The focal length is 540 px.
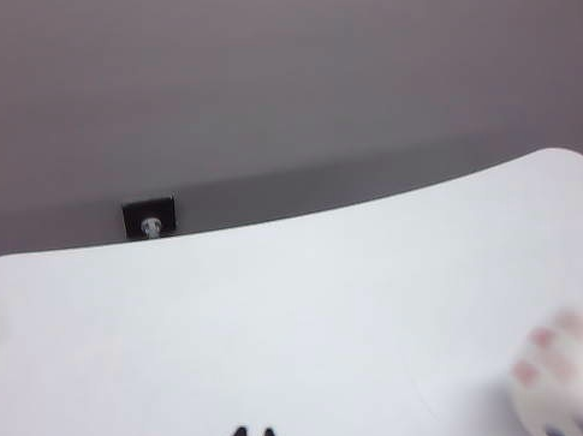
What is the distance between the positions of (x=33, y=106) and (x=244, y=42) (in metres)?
0.30

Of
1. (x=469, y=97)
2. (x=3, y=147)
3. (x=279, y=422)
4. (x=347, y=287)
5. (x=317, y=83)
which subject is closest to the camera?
(x=279, y=422)

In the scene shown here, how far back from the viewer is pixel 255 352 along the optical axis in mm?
449

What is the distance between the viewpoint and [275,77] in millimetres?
831

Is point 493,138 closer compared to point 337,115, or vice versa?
point 337,115

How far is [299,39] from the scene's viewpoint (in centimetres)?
79.7

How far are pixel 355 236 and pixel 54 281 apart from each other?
28.2 centimetres

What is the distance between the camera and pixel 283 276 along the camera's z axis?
0.51 meters

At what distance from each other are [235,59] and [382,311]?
45.9 centimetres

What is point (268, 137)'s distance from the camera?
0.91 metres

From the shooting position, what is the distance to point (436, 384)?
1.459 ft

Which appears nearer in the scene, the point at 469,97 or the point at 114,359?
the point at 114,359

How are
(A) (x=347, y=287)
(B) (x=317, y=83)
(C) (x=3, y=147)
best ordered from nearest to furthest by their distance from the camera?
(A) (x=347, y=287)
(C) (x=3, y=147)
(B) (x=317, y=83)

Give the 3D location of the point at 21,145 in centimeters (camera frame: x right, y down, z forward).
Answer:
(-37.7, -10.0, 77.8)

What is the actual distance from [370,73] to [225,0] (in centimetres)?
27.2

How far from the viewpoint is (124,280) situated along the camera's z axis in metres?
0.48

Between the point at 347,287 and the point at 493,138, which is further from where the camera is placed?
the point at 493,138

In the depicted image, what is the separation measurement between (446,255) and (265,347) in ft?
0.70

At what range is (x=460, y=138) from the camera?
105.9 centimetres

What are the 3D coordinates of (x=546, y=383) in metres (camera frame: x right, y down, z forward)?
(0.172, 0.112, 0.363)

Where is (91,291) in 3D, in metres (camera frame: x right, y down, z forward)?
(-0.171, 0.063, 0.474)

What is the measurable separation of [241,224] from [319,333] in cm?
59.0

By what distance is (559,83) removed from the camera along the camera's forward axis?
3.387ft
